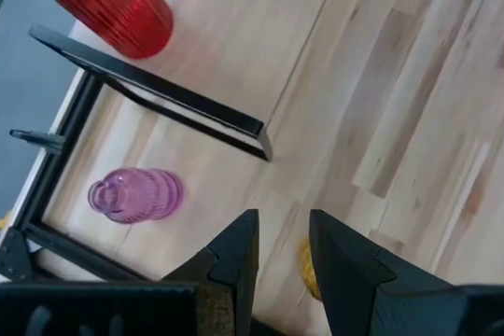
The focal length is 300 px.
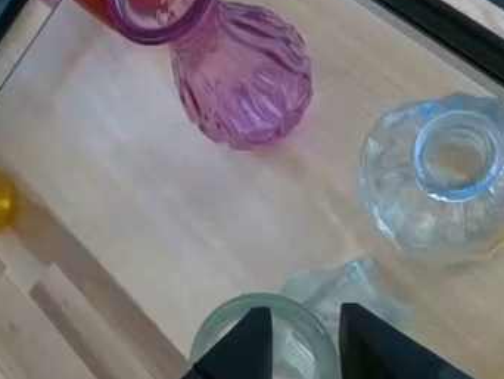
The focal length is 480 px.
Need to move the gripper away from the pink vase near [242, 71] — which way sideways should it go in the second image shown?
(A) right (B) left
A

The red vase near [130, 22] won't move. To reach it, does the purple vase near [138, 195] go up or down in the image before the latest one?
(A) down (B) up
B

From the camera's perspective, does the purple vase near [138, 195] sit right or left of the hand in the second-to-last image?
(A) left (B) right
A

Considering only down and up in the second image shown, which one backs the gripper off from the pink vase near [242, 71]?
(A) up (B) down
B

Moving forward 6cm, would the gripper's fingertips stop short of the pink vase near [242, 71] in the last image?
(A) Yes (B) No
A

